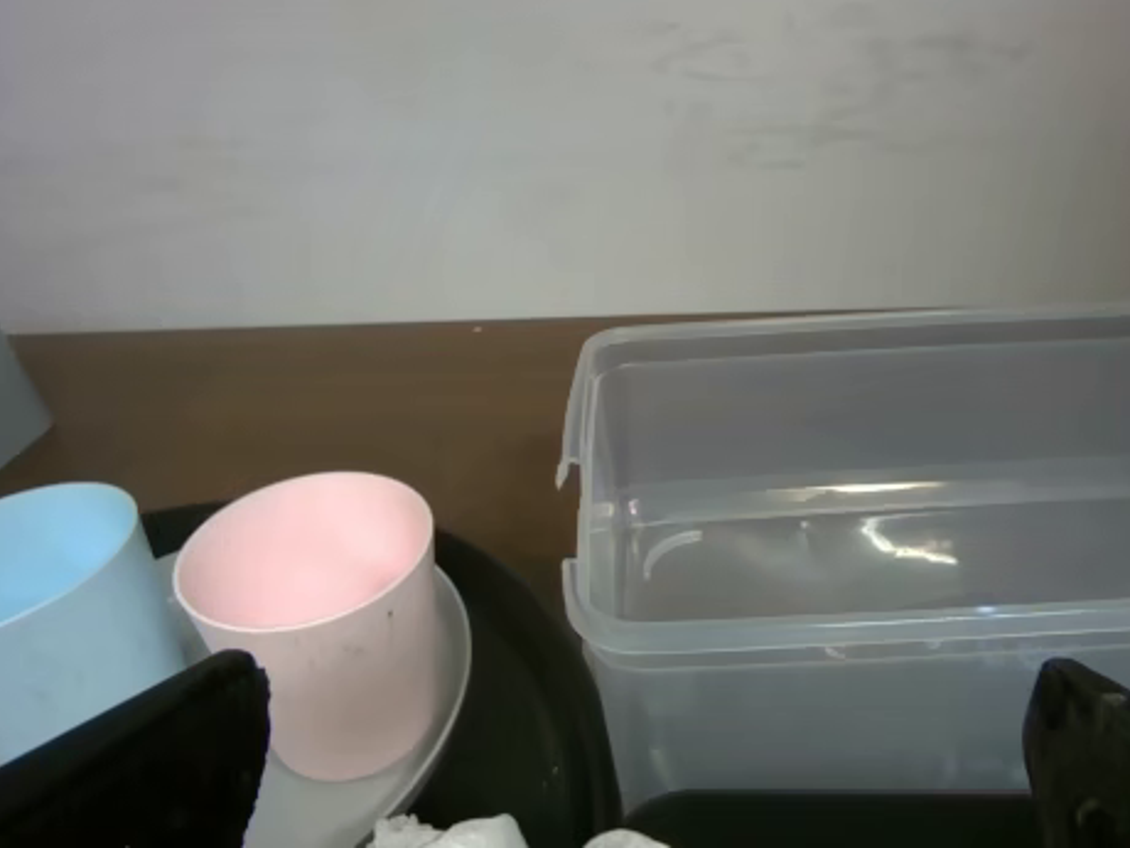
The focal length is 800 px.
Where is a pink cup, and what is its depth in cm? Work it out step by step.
Position in the image: (308, 566)
Edge pixels: (262, 489), (420, 736)
Apparent size = √((420 − 262)² + (736 − 489)²) = 293 px
Physical size ≈ 10.2 cm
Depth = focal length × physical size ÷ apparent size = 800 × 10.2 ÷ 293 = 27.8 cm
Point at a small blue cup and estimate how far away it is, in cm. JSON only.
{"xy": [18, 625], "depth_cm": 23.0}
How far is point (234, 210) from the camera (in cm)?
60.1
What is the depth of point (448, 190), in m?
0.590
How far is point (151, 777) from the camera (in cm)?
7.3
